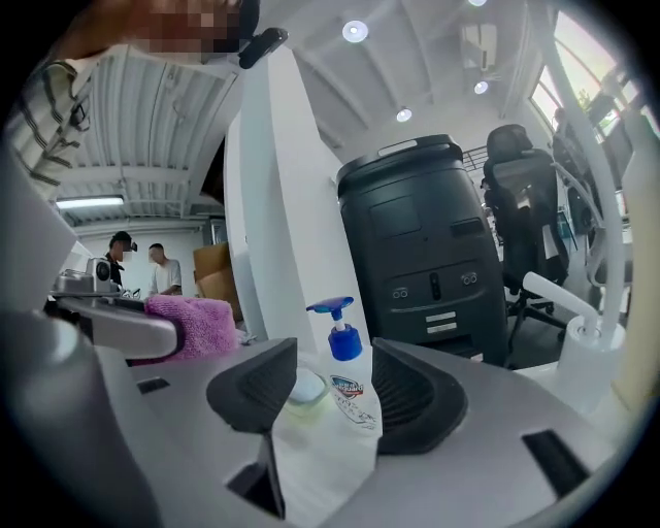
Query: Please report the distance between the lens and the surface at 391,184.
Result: Estimated at 47.9 centimetres.
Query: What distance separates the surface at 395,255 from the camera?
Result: Close to 49.2 centimetres.
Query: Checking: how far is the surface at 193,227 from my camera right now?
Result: Around 275.6 centimetres.
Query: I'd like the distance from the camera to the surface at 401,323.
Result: Its depth is about 49.2 centimetres.
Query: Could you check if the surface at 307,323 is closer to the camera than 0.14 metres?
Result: no
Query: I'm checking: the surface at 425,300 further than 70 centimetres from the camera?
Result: no
